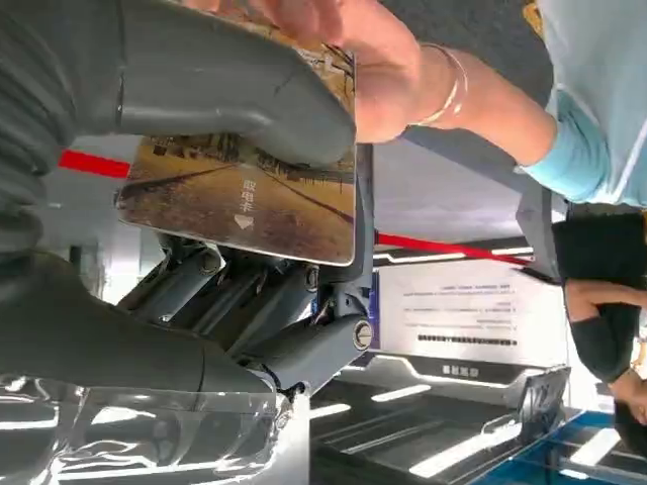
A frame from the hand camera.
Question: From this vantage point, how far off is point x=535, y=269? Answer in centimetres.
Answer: 284 cm.

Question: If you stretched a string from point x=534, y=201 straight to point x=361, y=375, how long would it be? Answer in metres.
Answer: 5.53 m.

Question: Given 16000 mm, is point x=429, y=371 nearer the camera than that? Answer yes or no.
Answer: Yes.

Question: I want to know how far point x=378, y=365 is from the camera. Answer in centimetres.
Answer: 749 cm.

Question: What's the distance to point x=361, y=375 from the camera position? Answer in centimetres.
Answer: 769 cm.

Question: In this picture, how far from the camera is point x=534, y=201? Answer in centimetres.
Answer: 287 cm.

